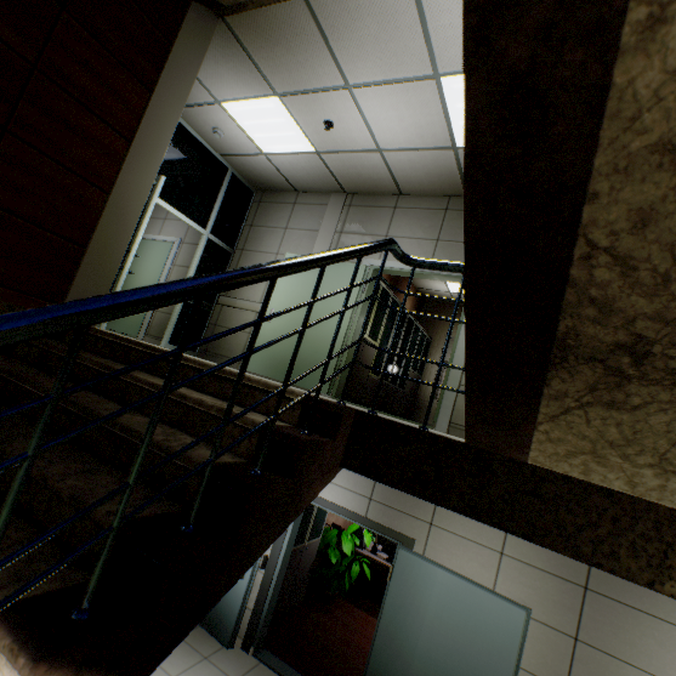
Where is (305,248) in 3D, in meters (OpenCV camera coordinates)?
(-0.54, -1.50, 6.59)

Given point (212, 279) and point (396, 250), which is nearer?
point (212, 279)

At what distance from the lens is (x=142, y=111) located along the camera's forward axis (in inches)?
138

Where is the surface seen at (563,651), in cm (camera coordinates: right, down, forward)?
(225, 312, 370)

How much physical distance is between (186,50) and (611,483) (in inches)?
181

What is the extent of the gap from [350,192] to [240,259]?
91.1 inches

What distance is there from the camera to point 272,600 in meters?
5.25

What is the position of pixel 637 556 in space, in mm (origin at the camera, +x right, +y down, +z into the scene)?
(1097, 800, 1354)

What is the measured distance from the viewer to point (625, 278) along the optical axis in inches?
30.8

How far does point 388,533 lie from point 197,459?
395cm

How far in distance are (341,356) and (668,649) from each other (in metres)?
4.58

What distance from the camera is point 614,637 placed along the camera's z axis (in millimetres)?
3560

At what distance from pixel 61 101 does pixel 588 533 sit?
4.21 meters

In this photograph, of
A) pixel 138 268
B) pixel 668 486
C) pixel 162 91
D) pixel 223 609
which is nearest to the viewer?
pixel 668 486

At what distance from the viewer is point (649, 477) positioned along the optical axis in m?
1.13

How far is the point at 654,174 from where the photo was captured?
64 centimetres

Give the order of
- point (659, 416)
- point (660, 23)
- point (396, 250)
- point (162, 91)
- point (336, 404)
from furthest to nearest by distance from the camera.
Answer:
point (162, 91) → point (396, 250) → point (336, 404) → point (659, 416) → point (660, 23)

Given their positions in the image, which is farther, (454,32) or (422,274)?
(422,274)

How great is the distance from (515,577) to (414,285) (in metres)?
6.94

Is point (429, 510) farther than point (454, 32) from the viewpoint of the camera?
Yes

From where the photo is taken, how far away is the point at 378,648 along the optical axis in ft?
14.3

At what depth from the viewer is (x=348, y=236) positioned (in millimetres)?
6273

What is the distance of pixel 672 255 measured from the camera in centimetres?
71
